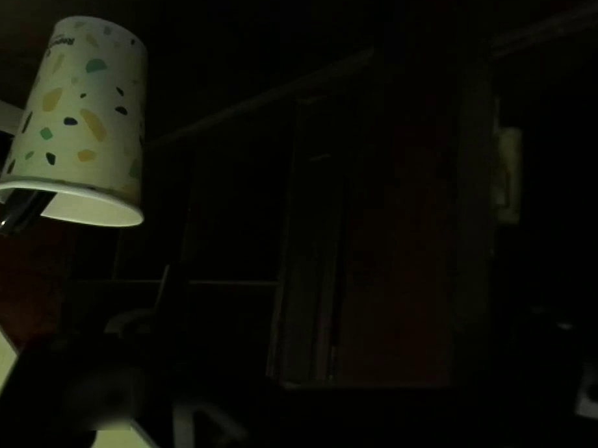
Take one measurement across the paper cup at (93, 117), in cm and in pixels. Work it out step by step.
Real size ≈ 12.9 cm
Edge pixels: (62, 218), (122, 28)
Apparent size = √((122 - 62)² + (218 - 28)²) = 199 px
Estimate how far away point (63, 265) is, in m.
0.578
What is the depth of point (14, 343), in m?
0.536
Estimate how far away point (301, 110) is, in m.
0.334
